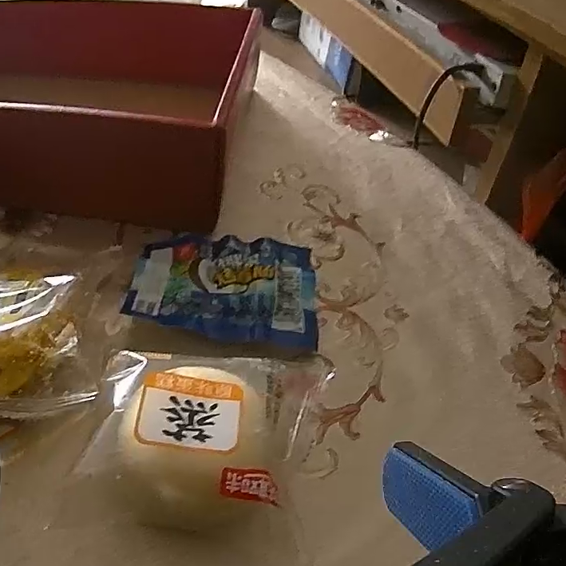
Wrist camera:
Query: Hmm, which would you say is smaller in real life, the blue packet or the empty red box at x=29, y=121?
Result: blue packet
Query: With the camera as the reference point, is the floral cloth at x=397, y=281 farther or closer than the wrapped round bun?
Result: farther
Query: in the frame, does the wrapped round bun sit left or right of the floral cloth at x=397, y=281?
Result: left
